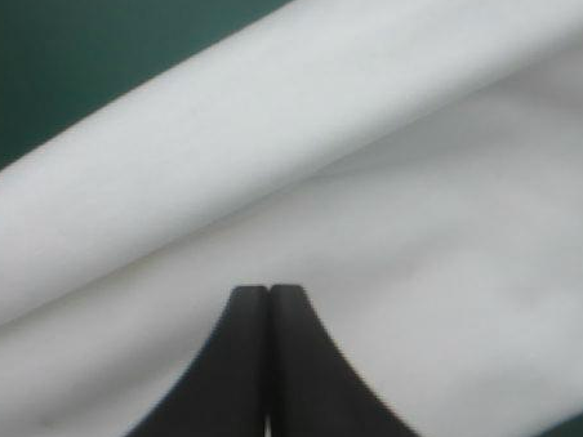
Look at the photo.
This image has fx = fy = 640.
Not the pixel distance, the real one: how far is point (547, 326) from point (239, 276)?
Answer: 3.8 inches.
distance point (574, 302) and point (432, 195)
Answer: 2.1 inches.
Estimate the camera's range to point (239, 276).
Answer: 8.1 inches.
